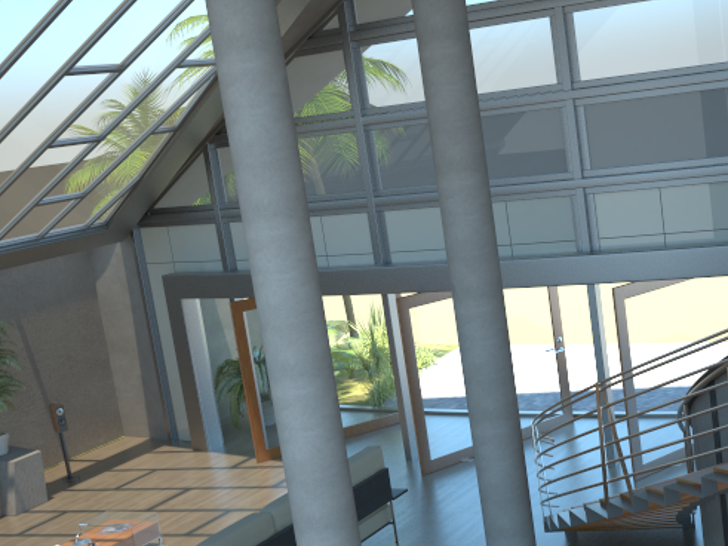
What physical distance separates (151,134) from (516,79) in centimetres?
407

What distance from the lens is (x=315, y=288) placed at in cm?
760

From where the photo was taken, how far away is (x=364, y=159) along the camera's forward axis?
14581 millimetres

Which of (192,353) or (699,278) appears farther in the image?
(192,353)

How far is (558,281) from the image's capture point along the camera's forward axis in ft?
43.4

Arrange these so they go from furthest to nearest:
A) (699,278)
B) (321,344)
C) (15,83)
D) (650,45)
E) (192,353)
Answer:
1. (192,353)
2. (699,278)
3. (650,45)
4. (15,83)
5. (321,344)

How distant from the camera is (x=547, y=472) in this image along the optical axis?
1366cm

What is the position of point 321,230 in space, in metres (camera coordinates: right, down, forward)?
(-0.48, -0.48, 15.23)

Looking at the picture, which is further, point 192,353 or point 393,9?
point 192,353

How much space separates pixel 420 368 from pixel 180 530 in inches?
119

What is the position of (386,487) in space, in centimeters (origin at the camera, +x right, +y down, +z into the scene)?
(20, 197, 1206)

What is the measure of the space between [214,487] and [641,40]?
6.89 metres

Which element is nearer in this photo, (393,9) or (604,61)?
(604,61)

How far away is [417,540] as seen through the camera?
12167 mm

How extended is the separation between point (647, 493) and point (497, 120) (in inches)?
256

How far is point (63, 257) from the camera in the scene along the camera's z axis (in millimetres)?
17791

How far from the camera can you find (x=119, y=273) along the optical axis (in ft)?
58.6

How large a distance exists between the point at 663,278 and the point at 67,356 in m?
8.55

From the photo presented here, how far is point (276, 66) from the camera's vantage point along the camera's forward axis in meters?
7.43

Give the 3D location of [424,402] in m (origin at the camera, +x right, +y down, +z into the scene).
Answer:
(0.66, 1.41, 14.29)

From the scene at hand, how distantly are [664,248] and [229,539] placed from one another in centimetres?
519

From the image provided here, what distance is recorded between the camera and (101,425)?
59.6 ft

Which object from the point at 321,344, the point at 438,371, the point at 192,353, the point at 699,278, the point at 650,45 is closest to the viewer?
the point at 321,344
